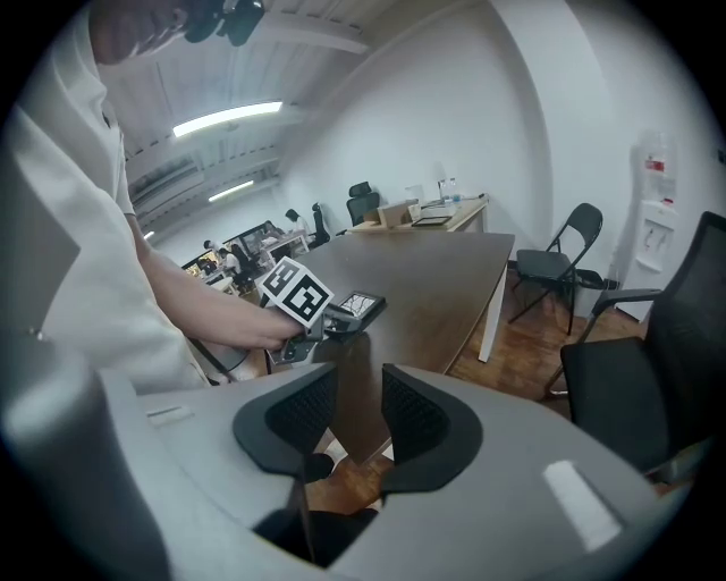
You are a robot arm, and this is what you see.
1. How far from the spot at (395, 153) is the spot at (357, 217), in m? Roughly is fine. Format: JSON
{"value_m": 0.9}
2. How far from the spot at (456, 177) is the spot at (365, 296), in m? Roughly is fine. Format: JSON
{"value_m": 1.5}
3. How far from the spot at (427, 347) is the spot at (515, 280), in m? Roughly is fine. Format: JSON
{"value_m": 1.6}
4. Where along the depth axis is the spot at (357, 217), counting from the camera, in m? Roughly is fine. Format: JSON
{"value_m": 2.1}
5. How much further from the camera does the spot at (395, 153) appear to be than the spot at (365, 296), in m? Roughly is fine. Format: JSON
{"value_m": 1.1}
